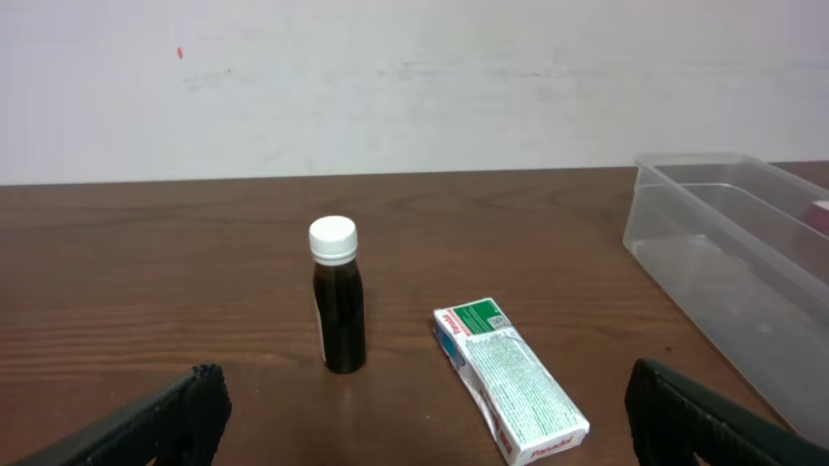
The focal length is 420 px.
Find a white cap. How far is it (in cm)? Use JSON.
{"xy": [333, 238], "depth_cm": 25.5}
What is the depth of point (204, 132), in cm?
56.0
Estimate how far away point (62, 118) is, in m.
0.534
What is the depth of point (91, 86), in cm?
51.8
